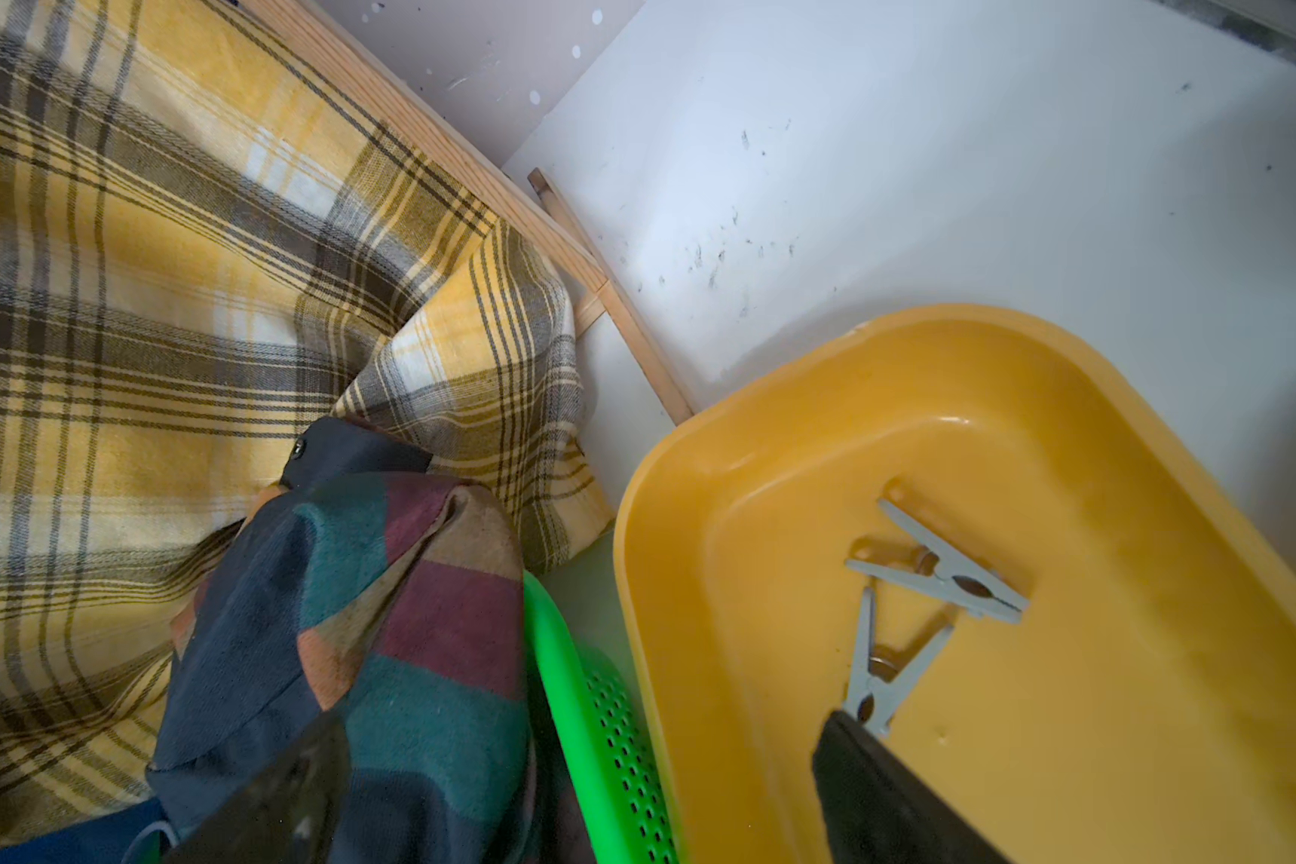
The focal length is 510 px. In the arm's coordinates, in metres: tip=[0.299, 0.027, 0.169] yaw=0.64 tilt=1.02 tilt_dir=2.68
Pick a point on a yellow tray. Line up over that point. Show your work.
Yellow tray: at (1025, 431)
Going straight down, the gripper lands at: (802, 706)
Offset right in the image ≈ 0.095 m
Offset up in the image ≈ 0.089 m
Image right, in the arm's axes = (cos(yaw), sin(yaw)) = (cos(0.64), sin(0.64)) = (0.802, 0.597)
Image up, in the arm's axes = (-sin(yaw), cos(yaw)) = (-0.597, 0.802)
Move = offset right × image right + offset up × image up = 0.095 × (0.802, 0.597) + 0.089 × (-0.597, 0.802) = (0.023, 0.128) m
New position = tip + move = (0.299, 0.027) + (0.023, 0.128) = (0.322, 0.155) m
Length of the move = √(0.023² + 0.128²) = 0.130 m
Lined up already (within 0.02 m)? 0.130 ≥ 0.02, so no
